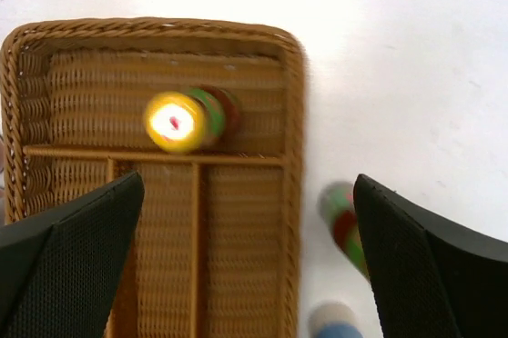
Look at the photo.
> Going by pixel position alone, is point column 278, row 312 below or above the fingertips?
Below
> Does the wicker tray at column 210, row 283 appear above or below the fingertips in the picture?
Below
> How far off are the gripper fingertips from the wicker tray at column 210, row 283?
Roughly 305 millimeters
